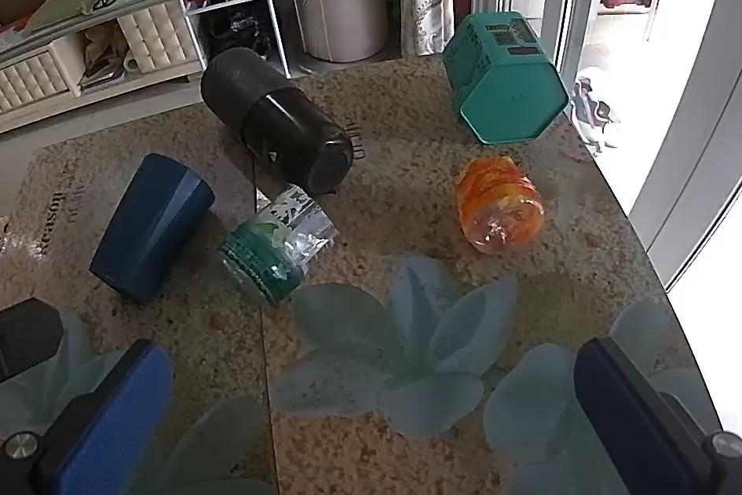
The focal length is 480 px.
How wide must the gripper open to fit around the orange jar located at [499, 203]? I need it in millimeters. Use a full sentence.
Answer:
Measured across, the orange jar located at [499, 203] comes to 63 mm.
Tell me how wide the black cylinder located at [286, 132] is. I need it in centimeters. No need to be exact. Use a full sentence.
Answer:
The real width of the black cylinder located at [286, 132] is roughly 7 cm.
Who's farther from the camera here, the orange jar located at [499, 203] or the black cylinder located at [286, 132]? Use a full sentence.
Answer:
Depth comparison of the orange jar located at [499, 203] and the black cylinder located at [286, 132]: the farther is the black cylinder.
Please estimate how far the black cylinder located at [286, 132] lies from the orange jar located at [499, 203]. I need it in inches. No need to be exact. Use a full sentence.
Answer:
The real-world distance between the black cylinder located at [286, 132] and the orange jar located at [499, 203] is approximately 7 in.
